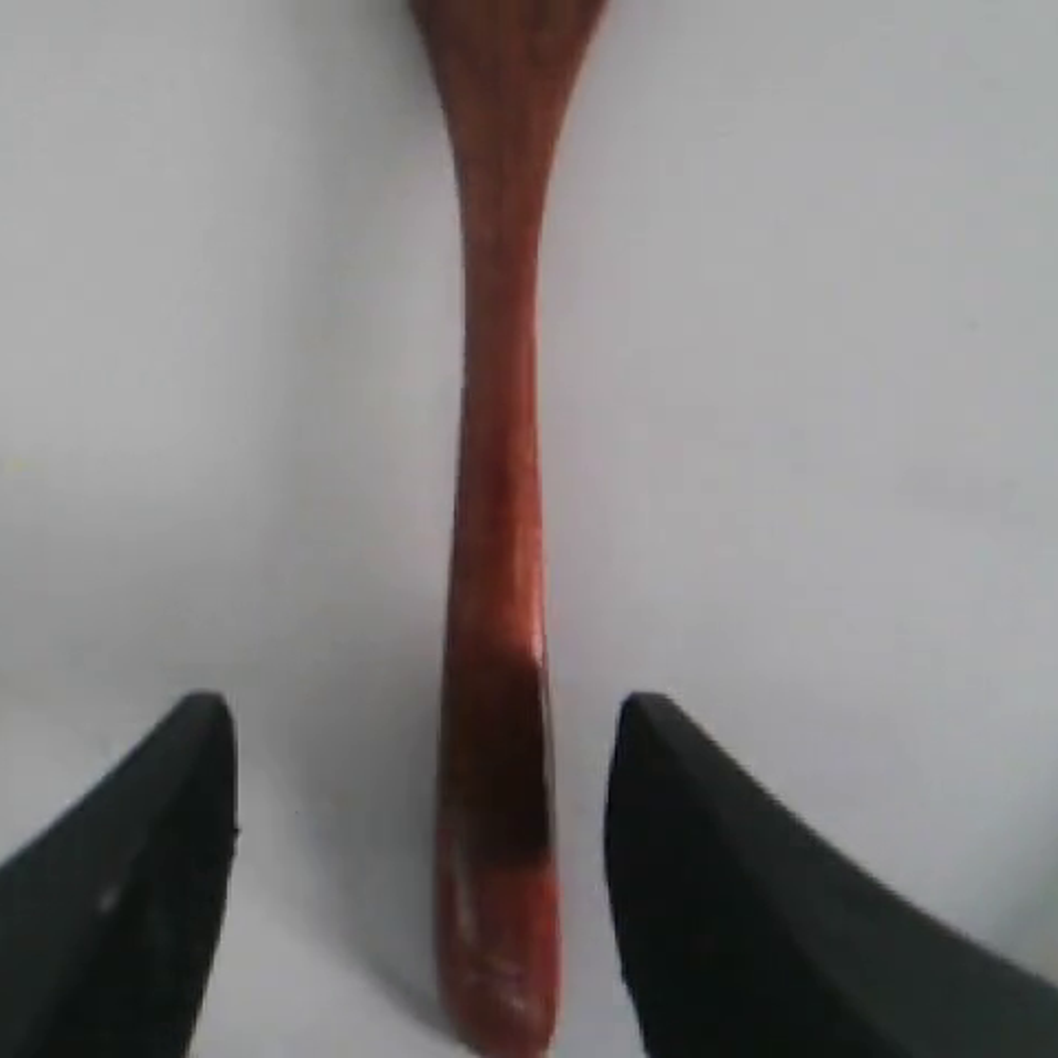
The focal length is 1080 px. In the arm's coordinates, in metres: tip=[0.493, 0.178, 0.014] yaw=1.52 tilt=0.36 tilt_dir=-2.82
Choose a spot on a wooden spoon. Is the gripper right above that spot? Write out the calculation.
Wooden spoon: at (508, 56)
Spot straight below the gripper: (436, 746)
Error right in the picture ~ 0.006 m
Error up in the picture ~ 0.080 m
Picture right, in the arm's axes = (cos(yaw), sin(yaw)) = (cos(1.52), sin(1.52)) = (0.051, 0.999)
Picture up, in the arm's axes = (-sin(yaw), cos(yaw)) = (-0.999, 0.051)
Move = error right * picture right + error up * picture up = 0.006 * (0.051, 0.999) + 0.080 * (-0.999, 0.051) = (-0.080, 0.010) m
Target = tip + move = (0.493, 0.178) + (-0.080, 0.010) = (0.413, 0.188) m
Distance to move = sqrt((-0.080)**2 + 0.010**2) = 0.081 m
Lined up (within 0.02 m)? 0.081 >= 0.02, so no
